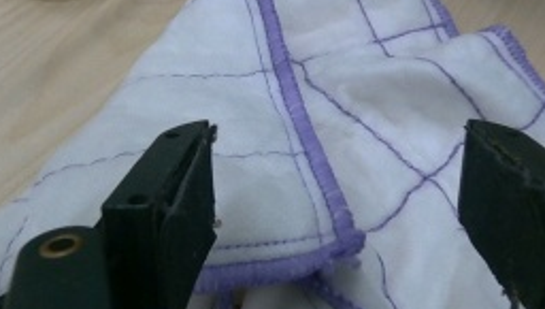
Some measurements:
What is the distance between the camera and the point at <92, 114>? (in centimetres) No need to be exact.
19 centimetres.
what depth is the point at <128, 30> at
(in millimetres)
218 millimetres.
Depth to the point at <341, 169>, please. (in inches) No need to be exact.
7 inches.
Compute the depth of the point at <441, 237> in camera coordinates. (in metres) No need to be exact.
0.17 metres.
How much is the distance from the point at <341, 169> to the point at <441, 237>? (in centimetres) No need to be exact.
5 centimetres.
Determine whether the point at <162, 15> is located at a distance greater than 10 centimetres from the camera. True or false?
True.
